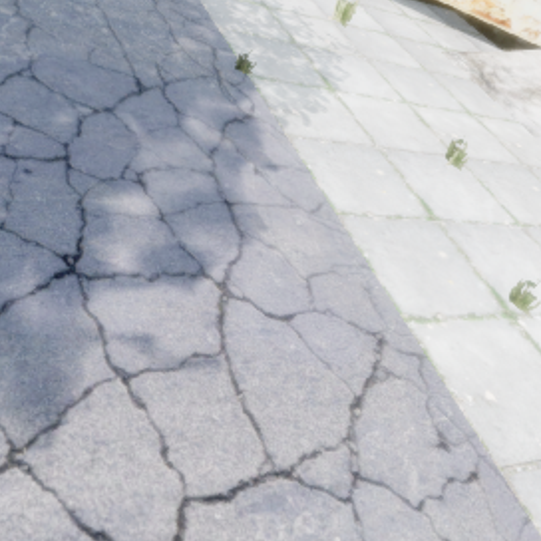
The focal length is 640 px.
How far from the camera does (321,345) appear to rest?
366 centimetres

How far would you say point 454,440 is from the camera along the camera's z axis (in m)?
3.54

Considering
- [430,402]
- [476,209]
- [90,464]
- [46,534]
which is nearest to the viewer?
[46,534]

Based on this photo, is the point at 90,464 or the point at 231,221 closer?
the point at 90,464

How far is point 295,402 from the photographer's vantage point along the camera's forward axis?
3292mm

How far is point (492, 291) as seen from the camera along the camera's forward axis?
4752mm

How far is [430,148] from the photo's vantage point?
20.5ft

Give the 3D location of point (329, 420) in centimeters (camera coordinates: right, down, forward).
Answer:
(28, 72, 330)

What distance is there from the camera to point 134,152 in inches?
169

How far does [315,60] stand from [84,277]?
4.48 meters

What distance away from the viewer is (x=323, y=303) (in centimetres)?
392

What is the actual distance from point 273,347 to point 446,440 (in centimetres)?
102

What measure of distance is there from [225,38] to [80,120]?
2.60m

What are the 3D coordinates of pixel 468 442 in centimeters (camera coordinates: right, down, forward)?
(104, 88, 357)

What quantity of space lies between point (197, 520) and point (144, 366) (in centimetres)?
74

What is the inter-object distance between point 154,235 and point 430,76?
214 inches

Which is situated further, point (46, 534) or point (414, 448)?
point (414, 448)

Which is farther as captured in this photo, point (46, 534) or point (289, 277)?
point (289, 277)

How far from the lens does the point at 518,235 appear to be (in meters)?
5.56

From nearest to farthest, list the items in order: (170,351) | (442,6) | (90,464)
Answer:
(90,464), (170,351), (442,6)

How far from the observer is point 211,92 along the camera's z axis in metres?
5.36

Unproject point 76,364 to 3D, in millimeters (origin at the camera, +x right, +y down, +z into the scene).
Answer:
(-888, 409, 2938)

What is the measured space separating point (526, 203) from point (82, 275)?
14.6ft
